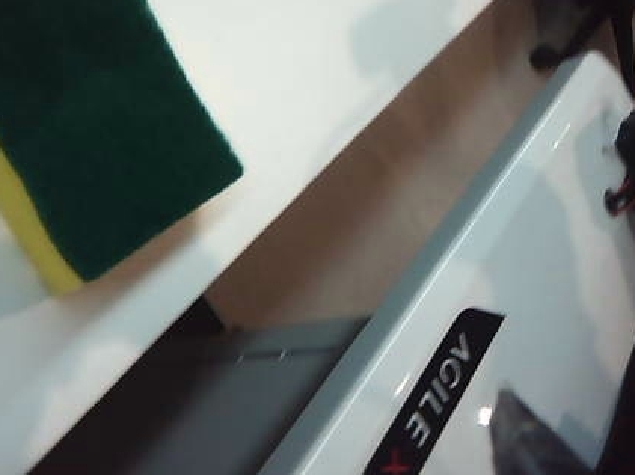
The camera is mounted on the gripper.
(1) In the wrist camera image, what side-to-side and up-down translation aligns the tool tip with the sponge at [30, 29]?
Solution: left 0.07 m; up 0.01 m
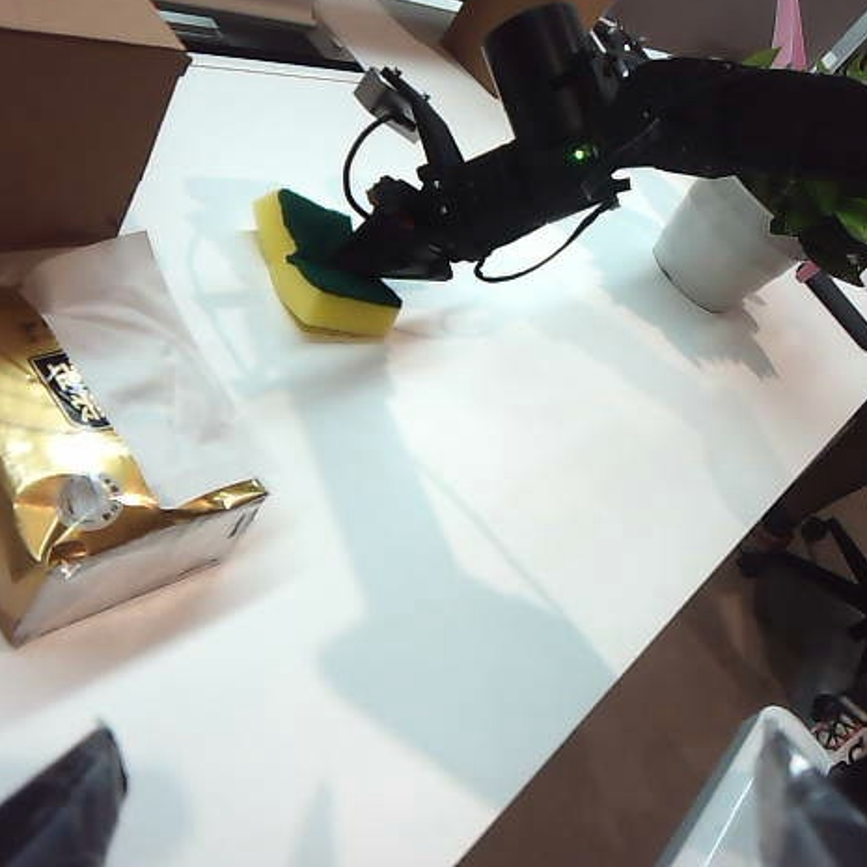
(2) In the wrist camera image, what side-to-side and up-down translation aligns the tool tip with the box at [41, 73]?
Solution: left 0.16 m; up 0.04 m
